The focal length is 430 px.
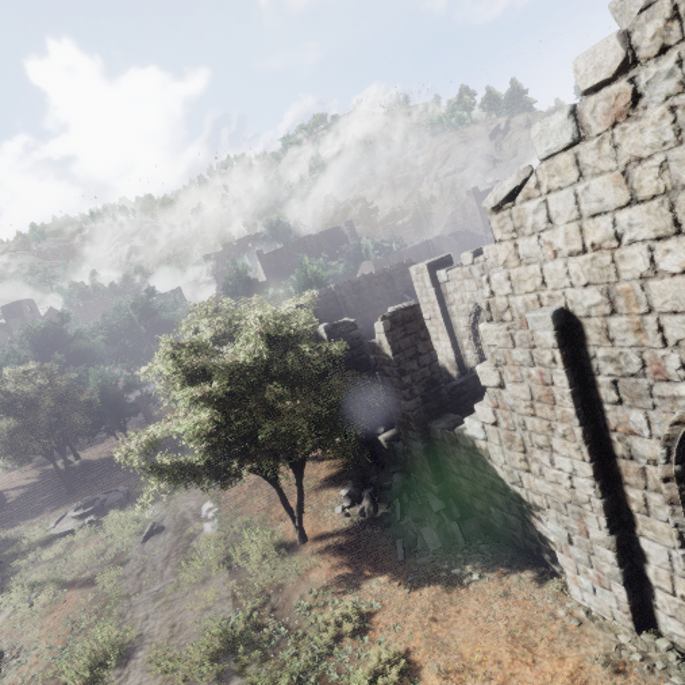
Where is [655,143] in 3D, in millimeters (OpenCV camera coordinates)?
(3487, -2224, 5094)

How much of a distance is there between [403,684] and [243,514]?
10.4m

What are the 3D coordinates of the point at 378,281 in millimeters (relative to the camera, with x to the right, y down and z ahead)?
(2284, -3957, 28344)

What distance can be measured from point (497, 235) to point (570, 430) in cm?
344

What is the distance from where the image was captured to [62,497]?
27415 mm

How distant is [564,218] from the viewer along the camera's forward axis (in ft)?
20.9

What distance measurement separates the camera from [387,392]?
13094 mm

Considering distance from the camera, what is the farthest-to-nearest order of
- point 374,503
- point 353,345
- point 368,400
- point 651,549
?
point 353,345, point 374,503, point 368,400, point 651,549

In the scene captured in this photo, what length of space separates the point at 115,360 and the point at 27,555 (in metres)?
34.2

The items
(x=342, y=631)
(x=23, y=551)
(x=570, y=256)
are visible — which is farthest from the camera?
(x=23, y=551)

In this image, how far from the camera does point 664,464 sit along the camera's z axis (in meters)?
6.58

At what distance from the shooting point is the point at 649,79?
490cm

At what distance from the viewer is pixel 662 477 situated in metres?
6.66

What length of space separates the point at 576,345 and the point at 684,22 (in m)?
4.09

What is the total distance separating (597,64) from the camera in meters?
5.22

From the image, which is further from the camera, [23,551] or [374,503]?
[23,551]

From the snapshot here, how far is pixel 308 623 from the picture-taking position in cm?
1041

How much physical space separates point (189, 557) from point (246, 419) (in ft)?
26.5

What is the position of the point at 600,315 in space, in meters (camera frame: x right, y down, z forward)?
(3.69, -0.39, 6.50)

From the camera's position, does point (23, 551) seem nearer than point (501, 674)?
No

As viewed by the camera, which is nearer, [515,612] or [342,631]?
[515,612]

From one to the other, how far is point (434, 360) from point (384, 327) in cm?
182

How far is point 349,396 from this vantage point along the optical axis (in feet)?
45.5
